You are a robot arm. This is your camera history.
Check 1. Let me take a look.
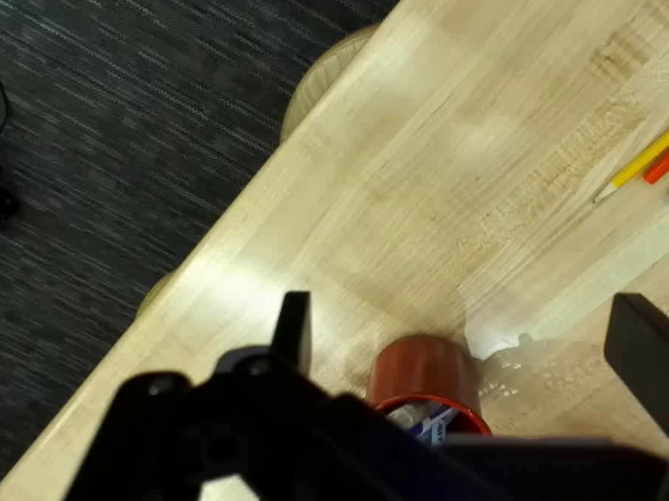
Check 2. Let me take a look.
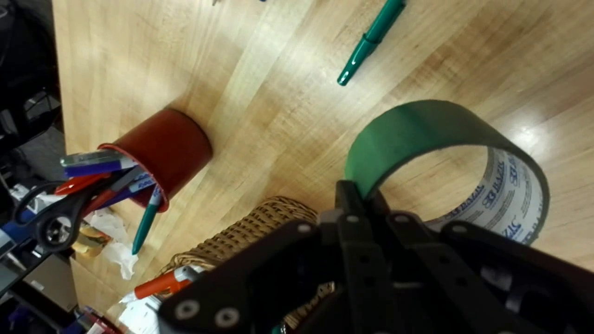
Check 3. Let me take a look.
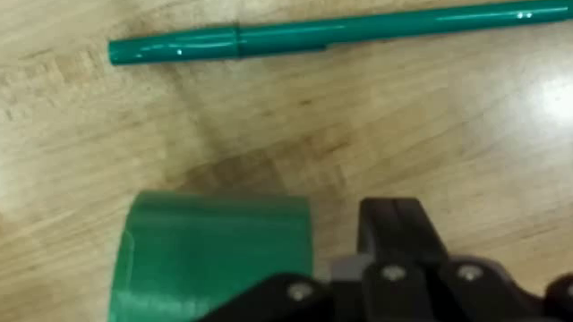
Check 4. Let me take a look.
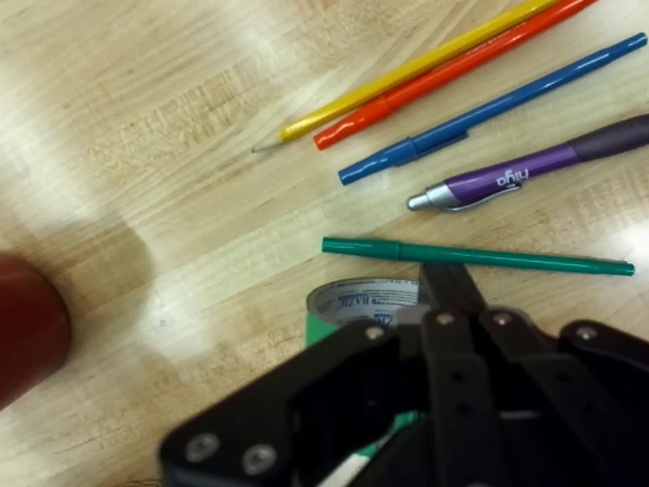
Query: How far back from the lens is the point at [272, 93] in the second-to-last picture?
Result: Around 0.7ft.
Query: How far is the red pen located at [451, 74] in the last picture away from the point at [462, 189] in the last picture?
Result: Around 0.2ft.
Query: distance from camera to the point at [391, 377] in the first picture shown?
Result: Around 1.2ft.
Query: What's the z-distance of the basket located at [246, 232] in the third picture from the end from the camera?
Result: Around 1.1ft.
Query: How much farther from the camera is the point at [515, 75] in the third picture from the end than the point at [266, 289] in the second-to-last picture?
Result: 0.3ft.
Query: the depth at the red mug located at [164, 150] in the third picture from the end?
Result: Around 1.1ft.
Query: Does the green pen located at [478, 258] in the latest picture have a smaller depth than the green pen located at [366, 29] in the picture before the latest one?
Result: No.
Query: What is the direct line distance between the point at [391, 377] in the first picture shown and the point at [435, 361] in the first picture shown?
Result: Around 0.1ft.
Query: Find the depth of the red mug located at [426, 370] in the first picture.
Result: Around 1.2ft.
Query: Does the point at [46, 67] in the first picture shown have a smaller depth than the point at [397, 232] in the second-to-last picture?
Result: No.
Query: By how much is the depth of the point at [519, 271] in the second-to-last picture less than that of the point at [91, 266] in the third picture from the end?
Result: 3.1ft.
